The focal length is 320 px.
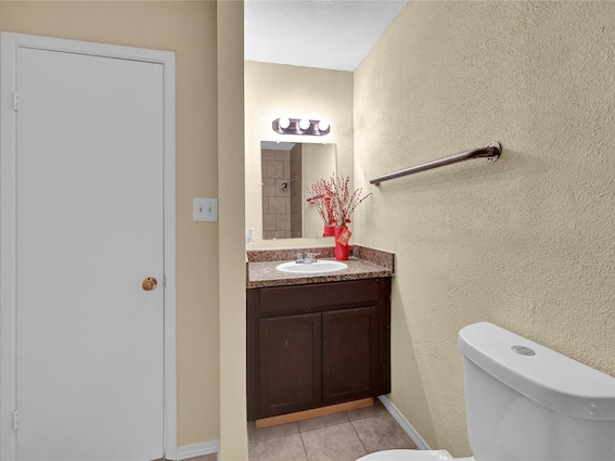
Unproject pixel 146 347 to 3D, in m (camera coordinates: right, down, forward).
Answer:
(-0.77, 0.56, 1.54)

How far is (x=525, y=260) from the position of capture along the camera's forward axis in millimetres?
1019

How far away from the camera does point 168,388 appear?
1565mm

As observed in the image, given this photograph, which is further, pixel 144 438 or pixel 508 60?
pixel 144 438

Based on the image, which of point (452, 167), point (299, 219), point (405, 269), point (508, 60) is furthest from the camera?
point (299, 219)

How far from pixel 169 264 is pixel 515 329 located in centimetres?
145

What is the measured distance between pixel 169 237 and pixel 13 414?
101 cm

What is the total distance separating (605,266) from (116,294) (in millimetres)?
1793

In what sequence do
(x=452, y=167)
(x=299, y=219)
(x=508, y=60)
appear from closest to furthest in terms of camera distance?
(x=508, y=60) < (x=452, y=167) < (x=299, y=219)

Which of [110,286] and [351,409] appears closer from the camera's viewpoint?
[110,286]

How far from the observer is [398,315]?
6.04ft

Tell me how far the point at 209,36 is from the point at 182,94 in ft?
1.07

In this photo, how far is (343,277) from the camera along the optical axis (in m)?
1.80

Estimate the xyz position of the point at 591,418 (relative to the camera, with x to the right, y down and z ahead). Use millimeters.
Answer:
(603, 398, 674)

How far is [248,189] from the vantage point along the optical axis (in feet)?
7.47

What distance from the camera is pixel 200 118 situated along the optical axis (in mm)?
1578

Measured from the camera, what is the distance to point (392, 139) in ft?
6.14

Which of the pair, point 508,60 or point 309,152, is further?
point 309,152

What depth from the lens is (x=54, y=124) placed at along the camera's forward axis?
141cm

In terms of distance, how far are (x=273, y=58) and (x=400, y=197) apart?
1331 millimetres

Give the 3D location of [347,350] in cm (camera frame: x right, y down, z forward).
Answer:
(23, 70, 185)

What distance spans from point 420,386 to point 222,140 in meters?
1.53

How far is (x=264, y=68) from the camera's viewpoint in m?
2.26
